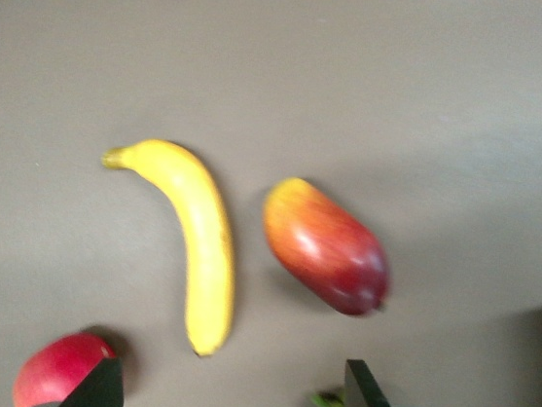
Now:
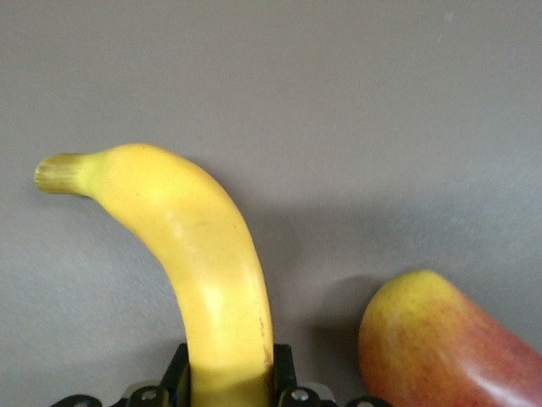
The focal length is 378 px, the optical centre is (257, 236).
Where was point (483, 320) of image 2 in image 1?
[321, 202]
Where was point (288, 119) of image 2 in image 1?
[225, 94]
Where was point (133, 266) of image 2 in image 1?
[142, 188]
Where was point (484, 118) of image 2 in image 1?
[345, 85]
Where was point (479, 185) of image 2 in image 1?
[342, 128]
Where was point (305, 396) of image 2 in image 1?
on the gripper
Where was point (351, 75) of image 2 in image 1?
[262, 63]
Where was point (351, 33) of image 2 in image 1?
[261, 36]
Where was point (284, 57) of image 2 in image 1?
[221, 56]
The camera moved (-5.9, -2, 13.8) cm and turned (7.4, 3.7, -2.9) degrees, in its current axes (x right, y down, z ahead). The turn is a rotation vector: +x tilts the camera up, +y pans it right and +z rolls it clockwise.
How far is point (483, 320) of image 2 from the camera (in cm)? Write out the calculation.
Match in image 1: (321, 202)
Lens distortion: small
Without the rotation = (321, 202) rotated by (-7.4, -3.7, 2.9) degrees = (296, 254)
Shift in x = 296 - 483 = -187 px
Pixels from centre = 296 - 257 = 39 px
Depth = (focal length * move right - pixels from centre * move ahead) / shift = (378 * (-5.9) - 39 * 13.8) / (-187) = (-2230.2 - 538.2) / (-187) = -2768.4 / (-187) = 14.8 cm
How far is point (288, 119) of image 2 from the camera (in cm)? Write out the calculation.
Match in image 1: (225, 94)
Lens distortion: small
Without the rotation = (225, 94) rotated by (-7.4, -3.7, 2.9) degrees = (208, 145)
Shift in x = 208 - 288 = -80 px
Pixels from centre = 208 - 257 = -49 px
Depth = (focal length * move right - pixels from centre * move ahead) / shift = (378 * (-5.9) - (-49) * 13.8) / (-80) = (-2230.2 - (-676.2)) / (-80) = -1554 / (-80) = 19.4 cm
